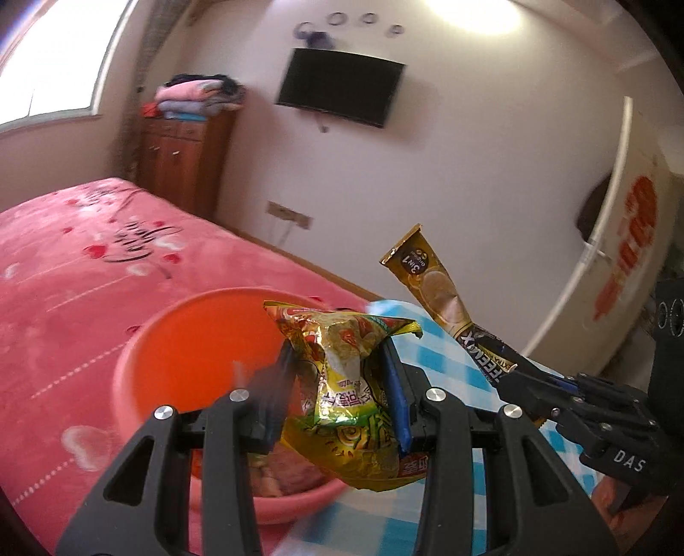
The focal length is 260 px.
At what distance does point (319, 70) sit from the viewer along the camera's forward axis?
1190mm

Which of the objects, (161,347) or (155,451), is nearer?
(155,451)

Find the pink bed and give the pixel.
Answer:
(86,257)

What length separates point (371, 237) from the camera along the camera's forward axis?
1.580 m

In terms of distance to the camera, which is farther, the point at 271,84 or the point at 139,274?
the point at 271,84

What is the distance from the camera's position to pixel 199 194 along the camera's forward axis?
1633mm

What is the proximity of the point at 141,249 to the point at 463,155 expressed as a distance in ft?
4.983

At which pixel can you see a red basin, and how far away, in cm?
(180, 364), 19.8 cm

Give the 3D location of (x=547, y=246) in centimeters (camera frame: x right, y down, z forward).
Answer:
(125.7, -19.3, 119.1)

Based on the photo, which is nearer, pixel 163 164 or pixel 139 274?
pixel 139 274

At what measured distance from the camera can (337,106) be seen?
49.62 inches

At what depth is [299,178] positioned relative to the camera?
5.222 feet

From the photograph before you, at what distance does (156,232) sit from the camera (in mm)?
681

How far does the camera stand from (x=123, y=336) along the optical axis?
1.194ft

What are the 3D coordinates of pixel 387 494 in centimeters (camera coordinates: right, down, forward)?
(5.5, 24.2, 21.7)

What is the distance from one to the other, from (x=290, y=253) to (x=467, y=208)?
3.916 feet

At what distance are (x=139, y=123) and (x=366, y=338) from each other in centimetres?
261.6

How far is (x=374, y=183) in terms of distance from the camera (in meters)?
1.450

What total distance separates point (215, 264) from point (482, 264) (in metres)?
1.401
